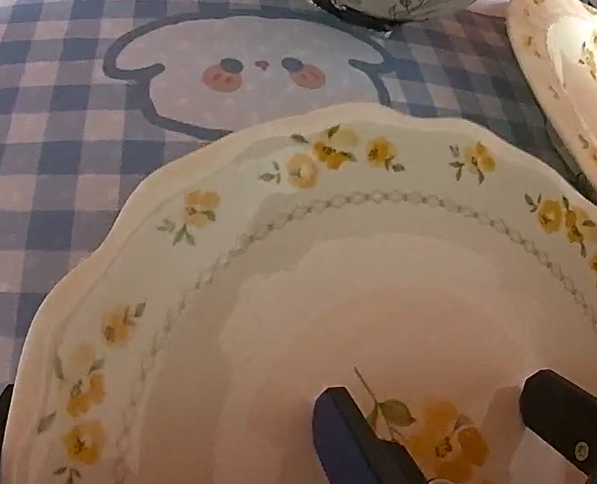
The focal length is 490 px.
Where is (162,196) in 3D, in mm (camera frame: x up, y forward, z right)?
(11, 110, -31)

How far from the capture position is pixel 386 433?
0.429ft

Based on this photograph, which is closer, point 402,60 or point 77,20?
point 77,20

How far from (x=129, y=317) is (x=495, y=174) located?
0.124 meters

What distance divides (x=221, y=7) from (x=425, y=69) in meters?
0.099

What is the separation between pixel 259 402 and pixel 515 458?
8.8 centimetres

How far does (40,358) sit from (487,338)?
0.133 metres

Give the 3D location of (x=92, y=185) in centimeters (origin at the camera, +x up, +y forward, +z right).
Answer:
(1.9, 15.0, -6.7)

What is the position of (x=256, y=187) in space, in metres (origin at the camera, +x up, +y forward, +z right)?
(0.014, 0.128, -0.011)

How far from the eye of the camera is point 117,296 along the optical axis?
101mm

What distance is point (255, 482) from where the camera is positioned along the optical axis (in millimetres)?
114

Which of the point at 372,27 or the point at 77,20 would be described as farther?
the point at 372,27

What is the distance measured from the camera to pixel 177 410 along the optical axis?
111 mm

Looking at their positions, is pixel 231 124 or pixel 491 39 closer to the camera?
pixel 231 124

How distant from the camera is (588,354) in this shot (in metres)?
0.150

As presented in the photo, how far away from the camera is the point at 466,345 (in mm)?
149

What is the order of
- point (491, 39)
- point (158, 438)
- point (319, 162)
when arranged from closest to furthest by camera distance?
point (158, 438), point (319, 162), point (491, 39)

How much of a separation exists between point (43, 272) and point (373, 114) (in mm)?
111

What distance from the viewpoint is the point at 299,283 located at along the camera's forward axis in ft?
0.448

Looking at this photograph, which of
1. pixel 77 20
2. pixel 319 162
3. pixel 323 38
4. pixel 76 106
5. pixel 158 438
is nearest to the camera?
pixel 158 438

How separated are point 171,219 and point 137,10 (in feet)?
0.442

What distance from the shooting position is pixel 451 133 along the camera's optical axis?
150 millimetres

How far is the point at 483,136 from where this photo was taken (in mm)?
153
